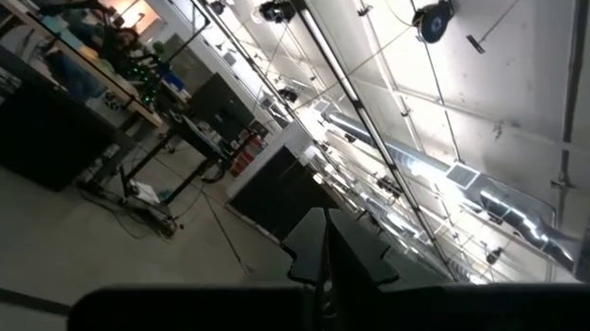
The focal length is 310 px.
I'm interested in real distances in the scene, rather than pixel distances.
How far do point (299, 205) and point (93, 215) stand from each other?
292.9 cm

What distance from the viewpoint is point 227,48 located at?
432.5 cm

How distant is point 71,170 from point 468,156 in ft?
11.935

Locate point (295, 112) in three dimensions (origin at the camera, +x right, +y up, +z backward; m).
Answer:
(0.001, 0.815, -4.688)

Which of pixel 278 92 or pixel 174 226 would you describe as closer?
pixel 174 226

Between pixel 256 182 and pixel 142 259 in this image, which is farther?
pixel 256 182

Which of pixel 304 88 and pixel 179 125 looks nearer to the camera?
pixel 179 125

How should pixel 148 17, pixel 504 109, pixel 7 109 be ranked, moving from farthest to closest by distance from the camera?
pixel 148 17 → pixel 504 109 → pixel 7 109

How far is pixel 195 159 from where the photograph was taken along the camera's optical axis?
13.923 feet

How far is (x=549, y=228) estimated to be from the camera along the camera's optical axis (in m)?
2.907

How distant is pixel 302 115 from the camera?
15.351 ft

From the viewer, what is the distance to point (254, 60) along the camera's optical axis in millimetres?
4494

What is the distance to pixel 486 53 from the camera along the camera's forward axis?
86.35 inches

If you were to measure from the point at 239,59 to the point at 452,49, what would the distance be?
294.4cm

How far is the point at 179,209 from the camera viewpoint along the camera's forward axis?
3.144 m

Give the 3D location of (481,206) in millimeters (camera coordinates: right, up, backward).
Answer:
(1964, -431, -3164)

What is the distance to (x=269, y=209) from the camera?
4520 millimetres

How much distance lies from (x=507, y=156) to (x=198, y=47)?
3869 millimetres

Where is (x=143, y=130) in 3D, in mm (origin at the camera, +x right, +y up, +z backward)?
(-1286, 300, -2591)

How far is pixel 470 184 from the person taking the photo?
10.266 ft

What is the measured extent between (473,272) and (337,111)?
3.155 metres

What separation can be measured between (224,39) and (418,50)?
272.6 cm

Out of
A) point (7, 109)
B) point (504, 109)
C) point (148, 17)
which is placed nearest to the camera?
point (7, 109)
